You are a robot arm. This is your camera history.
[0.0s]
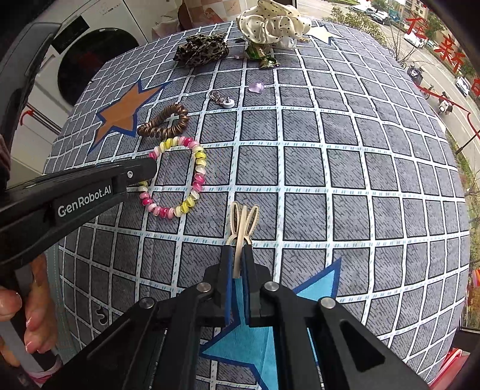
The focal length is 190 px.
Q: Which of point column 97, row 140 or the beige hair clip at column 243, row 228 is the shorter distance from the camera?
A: beige hair clip at column 243, row 228
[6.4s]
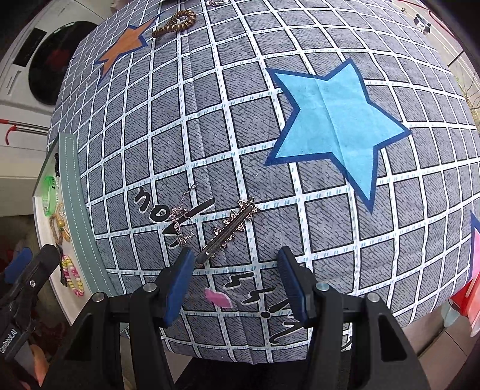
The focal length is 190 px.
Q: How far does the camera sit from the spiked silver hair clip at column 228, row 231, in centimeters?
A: 13.4
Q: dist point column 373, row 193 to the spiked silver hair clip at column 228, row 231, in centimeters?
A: 11.4
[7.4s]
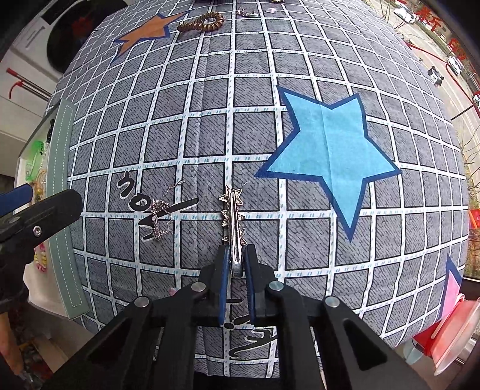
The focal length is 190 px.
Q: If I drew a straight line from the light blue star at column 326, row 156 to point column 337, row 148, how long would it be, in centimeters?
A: 1.2
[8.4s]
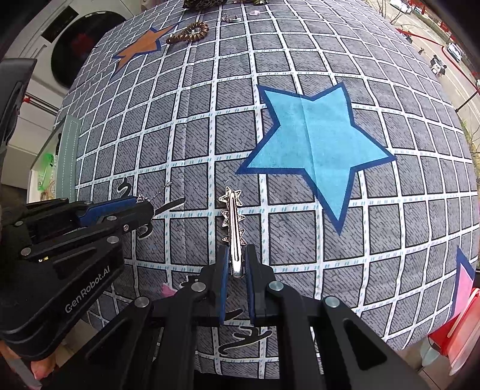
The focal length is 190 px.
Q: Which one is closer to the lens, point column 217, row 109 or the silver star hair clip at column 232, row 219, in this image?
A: silver star hair clip at column 232, row 219
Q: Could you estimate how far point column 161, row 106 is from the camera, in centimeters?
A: 16.4
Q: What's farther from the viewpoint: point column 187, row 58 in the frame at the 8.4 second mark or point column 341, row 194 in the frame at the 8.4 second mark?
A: point column 187, row 58 in the frame at the 8.4 second mark
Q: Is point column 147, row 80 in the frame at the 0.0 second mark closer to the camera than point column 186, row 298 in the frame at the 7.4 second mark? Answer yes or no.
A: no
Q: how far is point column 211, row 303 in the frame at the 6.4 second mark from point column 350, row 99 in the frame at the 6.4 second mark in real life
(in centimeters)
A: 20.9
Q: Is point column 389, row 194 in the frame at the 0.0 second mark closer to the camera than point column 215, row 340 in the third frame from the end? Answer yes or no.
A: yes
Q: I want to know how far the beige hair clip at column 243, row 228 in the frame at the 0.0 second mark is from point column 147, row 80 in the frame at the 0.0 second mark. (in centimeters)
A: 29.2
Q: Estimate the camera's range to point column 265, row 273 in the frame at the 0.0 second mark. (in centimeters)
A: 8.8
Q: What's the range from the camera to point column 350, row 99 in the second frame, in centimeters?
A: 11.0
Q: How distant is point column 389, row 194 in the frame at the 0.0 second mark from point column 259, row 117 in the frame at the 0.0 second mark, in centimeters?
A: 14.5
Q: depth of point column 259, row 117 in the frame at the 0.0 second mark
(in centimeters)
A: 16.6
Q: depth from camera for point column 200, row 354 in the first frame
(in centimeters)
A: 11.4
